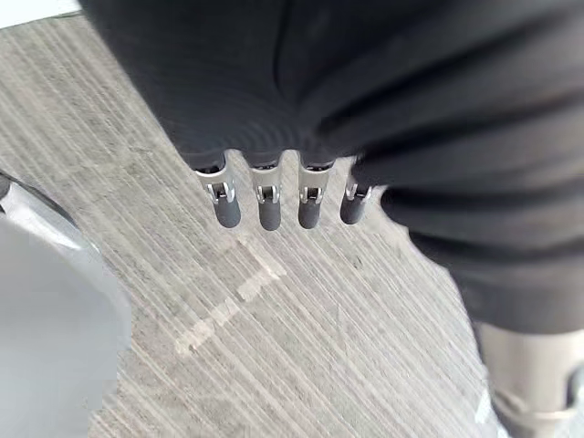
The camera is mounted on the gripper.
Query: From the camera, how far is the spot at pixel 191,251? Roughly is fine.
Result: The spot at pixel 191,251 sits about 19 inches away.
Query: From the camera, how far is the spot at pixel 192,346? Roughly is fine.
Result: The spot at pixel 192,346 sits about 19 inches away.
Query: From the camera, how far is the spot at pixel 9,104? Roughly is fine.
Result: The spot at pixel 9,104 sits about 17 inches away.
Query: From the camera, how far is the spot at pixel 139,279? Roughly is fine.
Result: The spot at pixel 139,279 sits about 18 inches away.
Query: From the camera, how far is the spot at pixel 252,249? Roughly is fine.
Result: The spot at pixel 252,249 sits about 20 inches away.
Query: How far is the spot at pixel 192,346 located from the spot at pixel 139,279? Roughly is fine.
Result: About 6 inches, straight-line.
